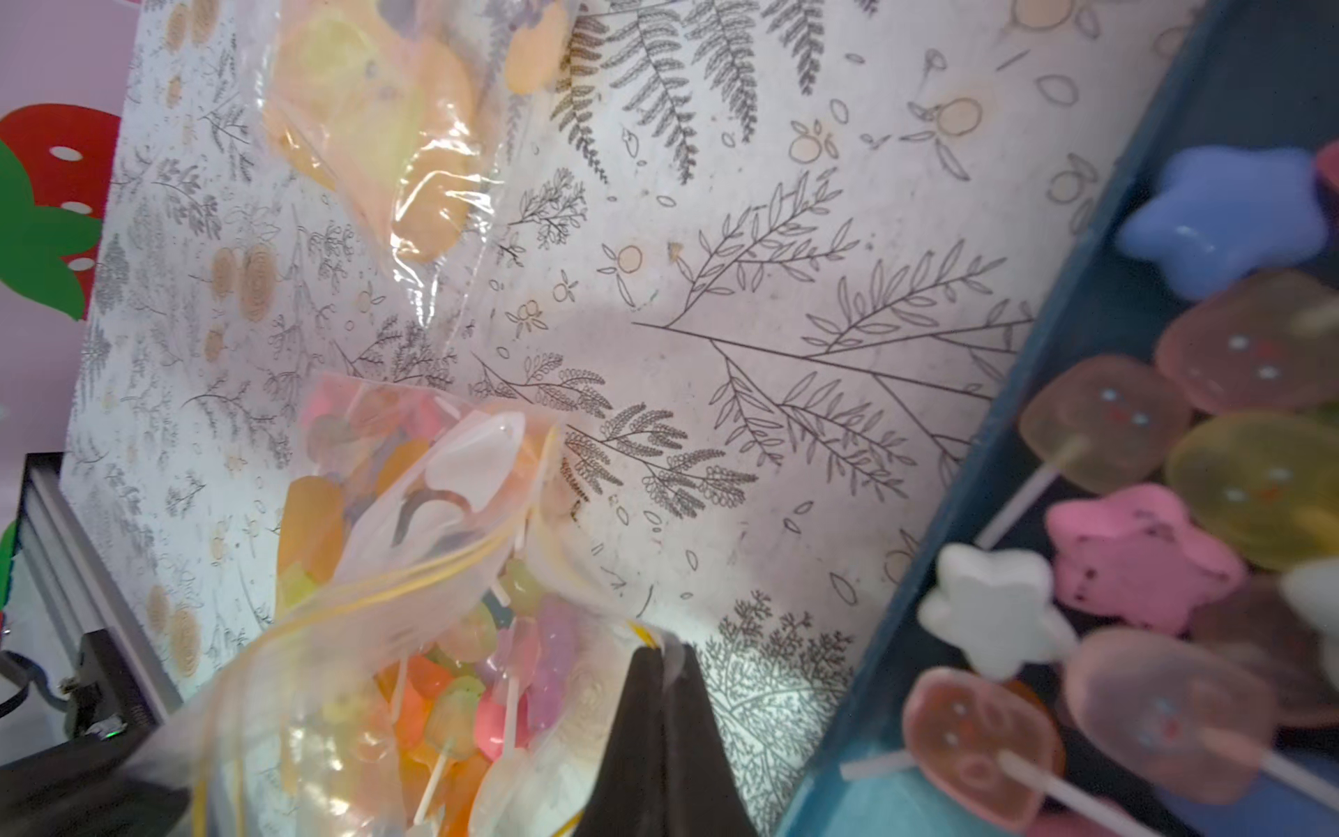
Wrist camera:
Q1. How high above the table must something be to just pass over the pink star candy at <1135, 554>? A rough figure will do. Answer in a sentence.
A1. Measured up from the table, the highest point of the pink star candy at <1135, 554> is at 2 cm.

